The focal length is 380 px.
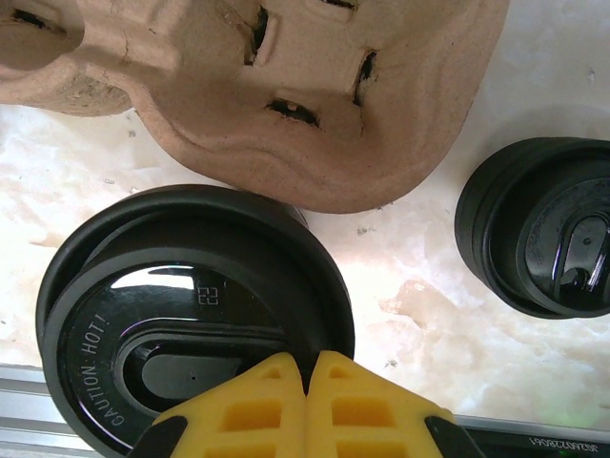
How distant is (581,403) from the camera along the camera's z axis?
23.5 centimetres

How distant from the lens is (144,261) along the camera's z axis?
0.286 ft

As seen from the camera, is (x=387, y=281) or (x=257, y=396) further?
(x=387, y=281)

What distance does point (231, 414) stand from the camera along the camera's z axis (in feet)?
0.229

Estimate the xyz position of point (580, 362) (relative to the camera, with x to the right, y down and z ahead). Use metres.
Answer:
(0.170, 0.080, 0.229)

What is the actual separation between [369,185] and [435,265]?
11.8 centimetres

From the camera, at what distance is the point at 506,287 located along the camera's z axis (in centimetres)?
18.5

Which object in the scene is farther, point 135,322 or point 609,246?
point 609,246

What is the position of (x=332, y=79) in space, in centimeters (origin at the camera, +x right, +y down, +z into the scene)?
(1.1, -6.1, 14.8)

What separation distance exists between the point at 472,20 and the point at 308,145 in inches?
2.37

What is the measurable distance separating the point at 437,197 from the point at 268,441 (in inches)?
6.95

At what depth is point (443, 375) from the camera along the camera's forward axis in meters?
0.233

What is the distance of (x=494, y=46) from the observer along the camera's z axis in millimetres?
108

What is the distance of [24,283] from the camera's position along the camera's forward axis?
22.5 centimetres

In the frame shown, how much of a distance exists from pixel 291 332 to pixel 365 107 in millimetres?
97

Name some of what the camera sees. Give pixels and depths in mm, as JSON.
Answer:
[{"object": "black lid", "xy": [191, 286], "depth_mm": 92}]

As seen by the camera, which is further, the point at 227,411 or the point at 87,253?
the point at 87,253

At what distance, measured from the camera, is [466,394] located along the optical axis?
23.6cm
